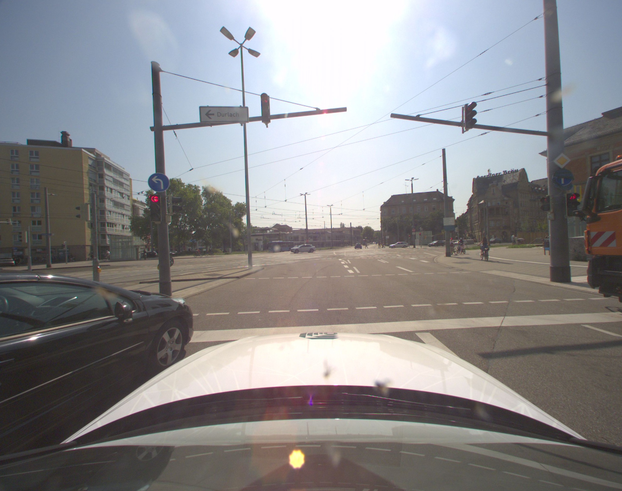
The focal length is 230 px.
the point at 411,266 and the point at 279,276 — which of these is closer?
the point at 279,276

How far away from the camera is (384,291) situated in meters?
7.40

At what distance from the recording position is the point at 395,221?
7811cm

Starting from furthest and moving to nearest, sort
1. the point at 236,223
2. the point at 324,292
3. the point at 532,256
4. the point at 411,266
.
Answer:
1. the point at 236,223
2. the point at 532,256
3. the point at 411,266
4. the point at 324,292

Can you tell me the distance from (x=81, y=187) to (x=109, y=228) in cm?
1002

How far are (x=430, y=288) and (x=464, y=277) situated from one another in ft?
11.9

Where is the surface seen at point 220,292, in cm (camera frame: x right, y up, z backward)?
(-317, -160, -782)

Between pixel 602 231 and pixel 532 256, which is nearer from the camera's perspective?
pixel 602 231

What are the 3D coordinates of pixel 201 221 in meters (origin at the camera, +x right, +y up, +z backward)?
(-30.12, 6.00, -61.85)

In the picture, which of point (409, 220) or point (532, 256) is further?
point (409, 220)

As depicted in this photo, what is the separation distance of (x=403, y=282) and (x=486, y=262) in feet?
32.4

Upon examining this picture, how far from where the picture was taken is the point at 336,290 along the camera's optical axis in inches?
307

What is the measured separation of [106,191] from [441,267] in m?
68.8

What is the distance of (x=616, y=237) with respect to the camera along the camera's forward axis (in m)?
4.17

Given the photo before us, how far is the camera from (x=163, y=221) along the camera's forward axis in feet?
184

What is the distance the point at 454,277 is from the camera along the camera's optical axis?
10259 millimetres

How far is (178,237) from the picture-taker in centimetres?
6239

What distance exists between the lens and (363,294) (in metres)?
7.14

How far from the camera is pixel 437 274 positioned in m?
11.6

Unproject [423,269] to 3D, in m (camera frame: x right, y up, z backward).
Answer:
(6.50, -1.48, -13.98)

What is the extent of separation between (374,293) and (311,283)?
9.79 ft

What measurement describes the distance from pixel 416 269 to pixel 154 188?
43.0 feet

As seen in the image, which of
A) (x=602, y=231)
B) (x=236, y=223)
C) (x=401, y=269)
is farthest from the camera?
(x=236, y=223)
